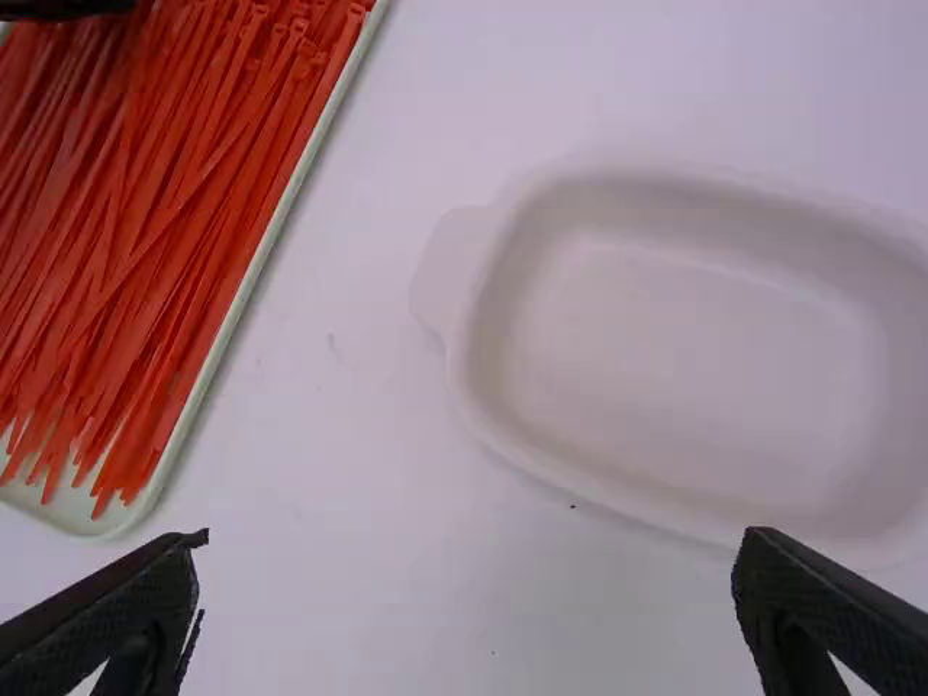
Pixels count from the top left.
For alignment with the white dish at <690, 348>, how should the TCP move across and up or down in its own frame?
10cm to the right / 4cm down
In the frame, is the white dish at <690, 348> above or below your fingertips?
above
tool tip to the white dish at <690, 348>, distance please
approx. 19cm
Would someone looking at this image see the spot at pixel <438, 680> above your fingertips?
no
